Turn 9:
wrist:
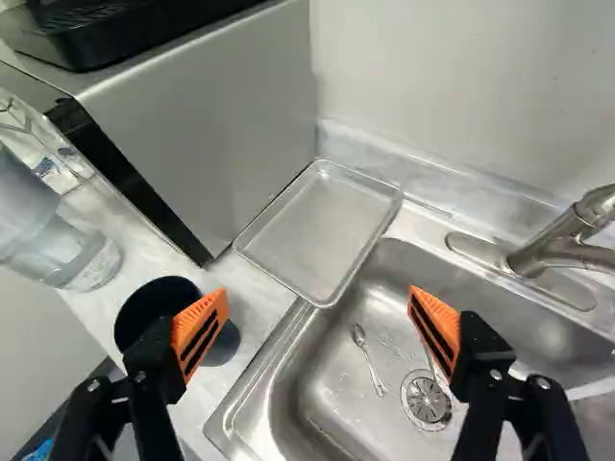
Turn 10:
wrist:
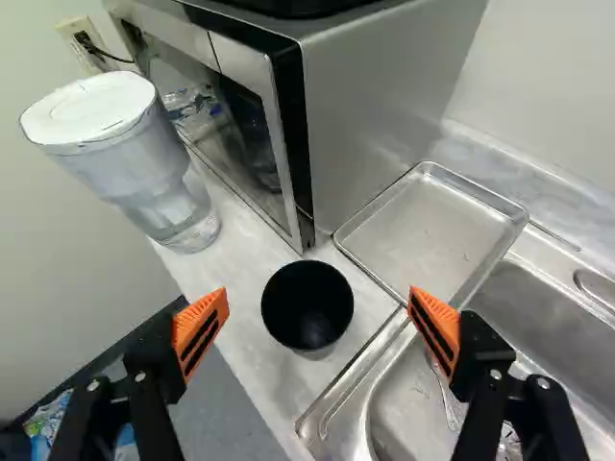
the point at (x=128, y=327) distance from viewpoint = 43.3 inches
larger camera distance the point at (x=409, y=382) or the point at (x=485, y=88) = the point at (x=409, y=382)
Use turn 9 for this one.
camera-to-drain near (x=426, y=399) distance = 19.7 inches
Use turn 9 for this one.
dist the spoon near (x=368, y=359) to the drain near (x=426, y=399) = 5.6 inches
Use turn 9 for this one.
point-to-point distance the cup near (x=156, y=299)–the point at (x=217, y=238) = 6.1 inches
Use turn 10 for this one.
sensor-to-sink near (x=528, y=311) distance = 17.1 inches
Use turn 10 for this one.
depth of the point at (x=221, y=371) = 41.2 inches
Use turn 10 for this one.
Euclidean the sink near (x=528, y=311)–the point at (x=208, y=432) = 46.7 inches
